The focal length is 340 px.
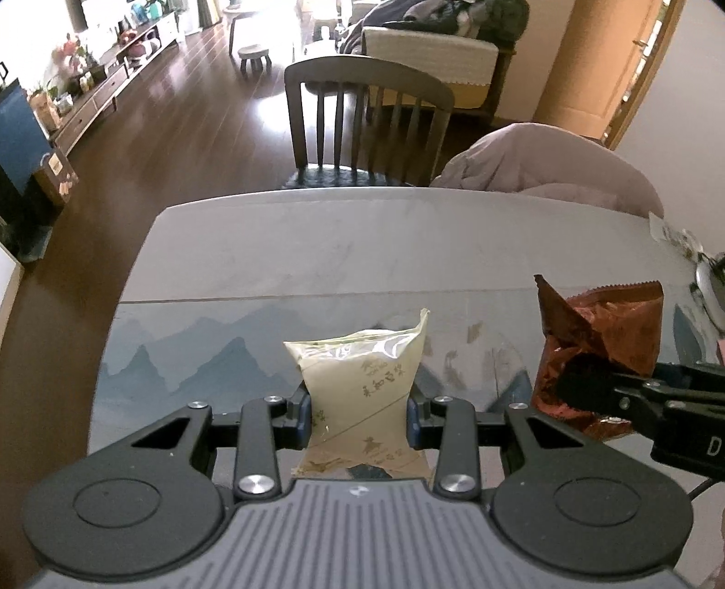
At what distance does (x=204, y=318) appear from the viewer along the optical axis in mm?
394

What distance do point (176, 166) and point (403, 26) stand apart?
1.451 m

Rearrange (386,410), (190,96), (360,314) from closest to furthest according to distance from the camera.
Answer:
(386,410), (360,314), (190,96)

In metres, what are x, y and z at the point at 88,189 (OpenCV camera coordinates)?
(-1.702, -0.666, 1.563)

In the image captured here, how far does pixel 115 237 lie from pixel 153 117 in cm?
120.5

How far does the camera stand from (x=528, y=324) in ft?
1.357

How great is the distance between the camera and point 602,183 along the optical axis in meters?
0.606

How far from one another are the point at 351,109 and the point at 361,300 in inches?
76.00

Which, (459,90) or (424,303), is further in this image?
(459,90)

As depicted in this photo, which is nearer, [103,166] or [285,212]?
[285,212]

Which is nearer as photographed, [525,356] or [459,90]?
[525,356]

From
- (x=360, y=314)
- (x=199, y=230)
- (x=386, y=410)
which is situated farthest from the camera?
(x=199, y=230)

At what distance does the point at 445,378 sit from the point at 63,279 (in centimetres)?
184.6

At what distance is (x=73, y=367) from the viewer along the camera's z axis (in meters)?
1.064

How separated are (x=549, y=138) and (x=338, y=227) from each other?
0.528 metres

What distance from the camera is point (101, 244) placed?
1.370 m

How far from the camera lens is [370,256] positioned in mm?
451

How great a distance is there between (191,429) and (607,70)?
2740 mm

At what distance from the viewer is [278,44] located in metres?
2.505

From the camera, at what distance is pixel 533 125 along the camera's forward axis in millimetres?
616

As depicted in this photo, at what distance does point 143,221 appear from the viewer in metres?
1.454

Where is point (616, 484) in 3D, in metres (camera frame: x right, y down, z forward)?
(0.053, 0.039, 0.048)

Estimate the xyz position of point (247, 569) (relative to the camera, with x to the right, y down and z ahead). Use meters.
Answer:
(-0.017, 0.041, 0.037)
